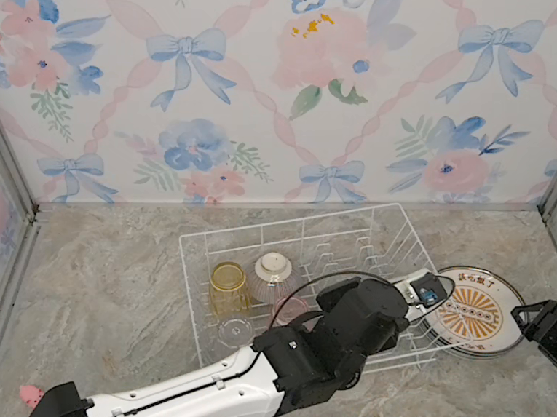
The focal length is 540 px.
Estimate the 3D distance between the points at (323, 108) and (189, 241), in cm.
39.1
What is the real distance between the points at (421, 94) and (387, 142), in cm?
11.9
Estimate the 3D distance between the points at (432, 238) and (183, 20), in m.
0.67
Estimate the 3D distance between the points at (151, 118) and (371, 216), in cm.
51.6
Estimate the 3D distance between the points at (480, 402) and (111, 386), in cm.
64.4
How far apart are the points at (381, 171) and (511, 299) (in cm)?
38.0
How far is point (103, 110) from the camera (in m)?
1.08
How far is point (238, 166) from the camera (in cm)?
118.3
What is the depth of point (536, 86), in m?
1.03
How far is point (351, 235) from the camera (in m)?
1.18
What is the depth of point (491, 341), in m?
0.98
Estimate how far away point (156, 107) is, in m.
1.07
